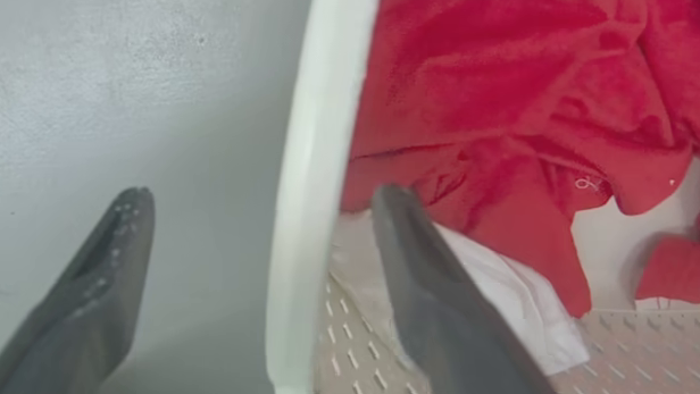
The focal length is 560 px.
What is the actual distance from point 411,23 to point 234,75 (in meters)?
0.11

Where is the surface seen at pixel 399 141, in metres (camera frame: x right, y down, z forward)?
(0.019, -0.022, 0.222)

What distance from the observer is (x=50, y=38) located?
0.864 feet

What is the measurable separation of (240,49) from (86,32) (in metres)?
0.08

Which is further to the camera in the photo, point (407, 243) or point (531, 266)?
point (531, 266)

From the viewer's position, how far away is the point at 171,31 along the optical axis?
268mm

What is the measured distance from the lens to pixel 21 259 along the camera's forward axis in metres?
0.29

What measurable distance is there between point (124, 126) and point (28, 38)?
0.07m

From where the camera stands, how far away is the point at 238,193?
29.2 cm

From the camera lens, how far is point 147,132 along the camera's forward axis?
280mm

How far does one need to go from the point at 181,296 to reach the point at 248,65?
0.13 m

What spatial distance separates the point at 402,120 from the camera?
22.1 centimetres

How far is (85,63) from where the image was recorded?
0.880ft

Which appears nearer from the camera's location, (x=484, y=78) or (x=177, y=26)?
(x=484, y=78)

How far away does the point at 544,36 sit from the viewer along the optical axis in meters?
0.20

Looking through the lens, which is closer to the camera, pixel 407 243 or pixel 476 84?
pixel 407 243

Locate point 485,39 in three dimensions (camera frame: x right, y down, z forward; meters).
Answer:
(0.048, -0.057, 0.204)
